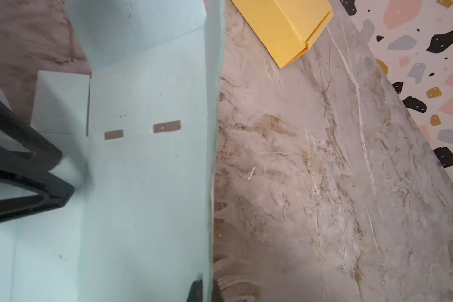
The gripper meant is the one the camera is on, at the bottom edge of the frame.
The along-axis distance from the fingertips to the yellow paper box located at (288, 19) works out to 231 millimetres.
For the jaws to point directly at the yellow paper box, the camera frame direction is up.
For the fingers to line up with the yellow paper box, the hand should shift 101 millimetres right.
